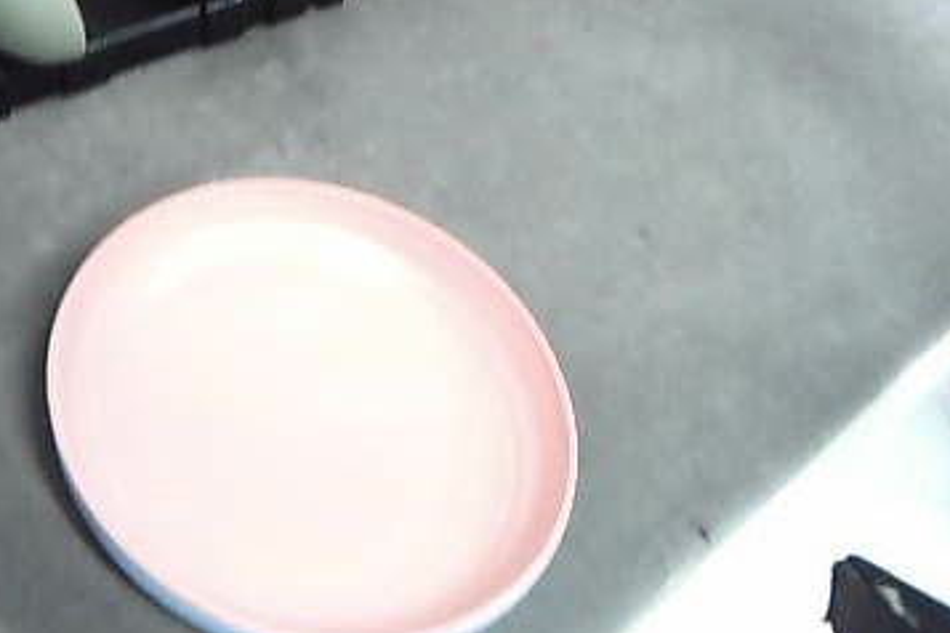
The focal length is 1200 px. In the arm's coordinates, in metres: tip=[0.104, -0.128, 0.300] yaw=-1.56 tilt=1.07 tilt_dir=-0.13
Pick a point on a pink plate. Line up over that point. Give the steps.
Pink plate: at (312, 413)
Spot straight below the gripper: below the image
Error right in the image ≈ 0.040 m
Error up in the image ≈ 0.218 m
Image right, in the arm's axes = (cos(yaw), sin(yaw)) = (cos(-1.56), sin(-1.56)) = (0.011, -1.000)
Image up, in the arm's axes = (-sin(yaw), cos(yaw)) = (1.000, 0.011)
Move = error right × image right + error up × image up = 0.040 × (0.011, -1.000) + 0.218 × (1.000, 0.011) = (0.218, -0.038) m
Target = tip + move = (0.104, -0.128) + (0.218, -0.038) = (0.322, -0.166) m
Length of the move = √(0.218² + (-0.038)²) = 0.221 m
Already lined up (within 0.02 m)? 0.221 ≥ 0.02, so no
